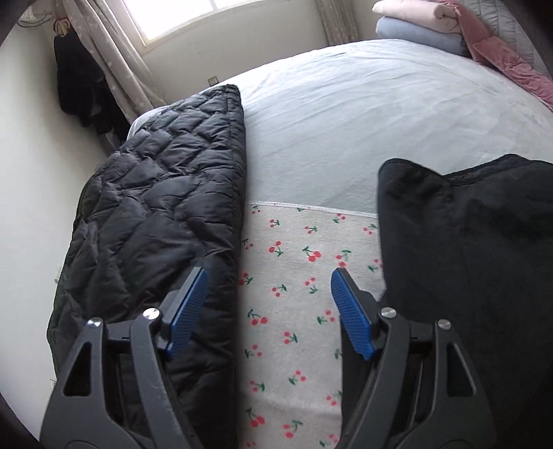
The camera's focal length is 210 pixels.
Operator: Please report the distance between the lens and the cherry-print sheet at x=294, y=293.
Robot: roughly 16.4 centimeters
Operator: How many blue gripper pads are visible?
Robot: Two
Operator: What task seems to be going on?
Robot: The gripper seems to be handling black clothes laid on a bed, perhaps to fold or tidy them.
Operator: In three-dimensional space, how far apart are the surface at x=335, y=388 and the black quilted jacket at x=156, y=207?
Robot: roughly 21.8 centimeters
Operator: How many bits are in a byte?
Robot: Eight bits
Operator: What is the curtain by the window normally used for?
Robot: It is used to block light and give privacy.
